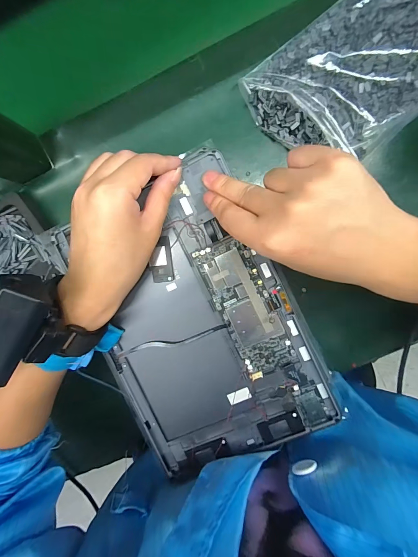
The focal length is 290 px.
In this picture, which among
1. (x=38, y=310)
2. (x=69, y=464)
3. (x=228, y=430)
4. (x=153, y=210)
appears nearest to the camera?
(x=38, y=310)

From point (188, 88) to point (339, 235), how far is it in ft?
0.781

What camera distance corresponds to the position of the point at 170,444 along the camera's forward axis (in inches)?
10.99

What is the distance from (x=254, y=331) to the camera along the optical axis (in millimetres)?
260

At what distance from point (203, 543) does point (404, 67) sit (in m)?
0.423

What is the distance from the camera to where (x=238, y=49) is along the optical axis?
0.293 m

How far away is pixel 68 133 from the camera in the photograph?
0.292 metres

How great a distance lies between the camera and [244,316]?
0.844 ft

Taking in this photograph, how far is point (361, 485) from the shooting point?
21.2 cm

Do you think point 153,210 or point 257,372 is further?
point 257,372

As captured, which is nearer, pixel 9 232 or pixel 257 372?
pixel 257 372

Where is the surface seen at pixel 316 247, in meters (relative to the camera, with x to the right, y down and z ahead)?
(0.062, -0.019, 0.175)

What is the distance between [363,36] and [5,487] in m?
0.511

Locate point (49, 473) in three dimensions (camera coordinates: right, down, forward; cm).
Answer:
(-14.2, 17.0, 25.7)

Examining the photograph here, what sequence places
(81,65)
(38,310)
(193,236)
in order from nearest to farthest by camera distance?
(38,310) < (193,236) < (81,65)

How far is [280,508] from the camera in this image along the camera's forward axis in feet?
0.755

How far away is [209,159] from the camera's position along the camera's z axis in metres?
0.232

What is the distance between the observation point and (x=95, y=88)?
0.356m

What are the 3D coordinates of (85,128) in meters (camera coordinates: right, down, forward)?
(-0.137, -0.166, 0.296)

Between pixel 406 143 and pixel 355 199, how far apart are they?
219 millimetres

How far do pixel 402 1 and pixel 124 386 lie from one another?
0.454m

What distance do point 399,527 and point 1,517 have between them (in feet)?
0.871

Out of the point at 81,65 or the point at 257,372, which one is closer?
the point at 257,372
